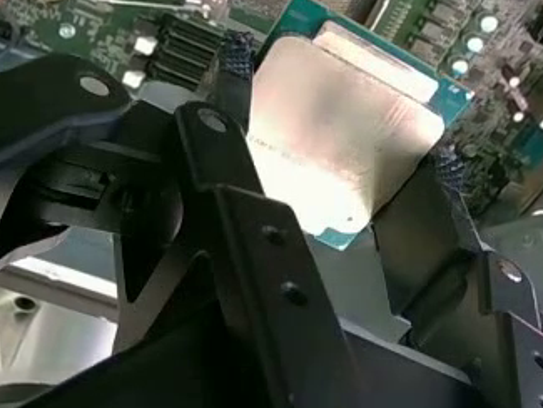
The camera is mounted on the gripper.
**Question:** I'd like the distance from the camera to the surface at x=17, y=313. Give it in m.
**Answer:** 0.45

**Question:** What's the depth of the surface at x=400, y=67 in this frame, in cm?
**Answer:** 14

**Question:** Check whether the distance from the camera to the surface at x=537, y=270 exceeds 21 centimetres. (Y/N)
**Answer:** Y

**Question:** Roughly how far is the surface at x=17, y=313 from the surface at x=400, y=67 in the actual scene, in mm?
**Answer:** 378

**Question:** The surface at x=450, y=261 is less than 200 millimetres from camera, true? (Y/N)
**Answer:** Y

